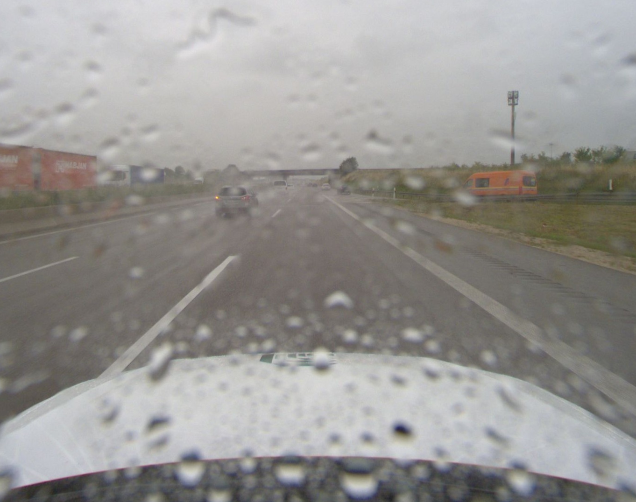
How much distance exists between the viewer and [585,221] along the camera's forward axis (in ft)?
55.9

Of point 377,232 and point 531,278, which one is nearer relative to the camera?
point 531,278

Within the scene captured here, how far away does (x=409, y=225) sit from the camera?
1617cm

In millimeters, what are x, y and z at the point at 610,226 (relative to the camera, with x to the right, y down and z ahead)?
(9539, -888, 15538)

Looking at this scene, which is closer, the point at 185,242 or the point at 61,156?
the point at 185,242

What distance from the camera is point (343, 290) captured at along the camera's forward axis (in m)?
6.58

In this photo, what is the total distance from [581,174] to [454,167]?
99.1ft

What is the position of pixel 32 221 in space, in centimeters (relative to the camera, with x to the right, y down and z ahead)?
(-1045, -104, 1598)

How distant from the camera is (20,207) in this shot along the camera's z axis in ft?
52.5

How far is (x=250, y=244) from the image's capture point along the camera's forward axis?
11669 millimetres

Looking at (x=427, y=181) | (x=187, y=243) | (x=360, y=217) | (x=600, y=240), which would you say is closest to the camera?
(x=187, y=243)

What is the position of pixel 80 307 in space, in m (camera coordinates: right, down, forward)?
(-3.04, 0.70, 5.77)

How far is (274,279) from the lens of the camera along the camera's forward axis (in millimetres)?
7358

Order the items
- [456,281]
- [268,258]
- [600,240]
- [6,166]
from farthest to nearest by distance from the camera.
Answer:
[6,166]
[600,240]
[268,258]
[456,281]

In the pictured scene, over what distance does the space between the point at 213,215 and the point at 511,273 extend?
14.0 metres

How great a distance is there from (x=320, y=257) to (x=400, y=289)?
9.96 feet

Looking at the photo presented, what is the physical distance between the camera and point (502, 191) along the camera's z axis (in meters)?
35.9

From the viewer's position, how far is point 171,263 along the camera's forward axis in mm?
8953

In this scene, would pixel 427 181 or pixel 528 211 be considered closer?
pixel 528 211

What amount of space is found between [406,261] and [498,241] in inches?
159

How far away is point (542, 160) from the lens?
53587mm

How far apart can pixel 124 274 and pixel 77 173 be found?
2942cm

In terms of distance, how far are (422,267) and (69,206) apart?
53.4 feet
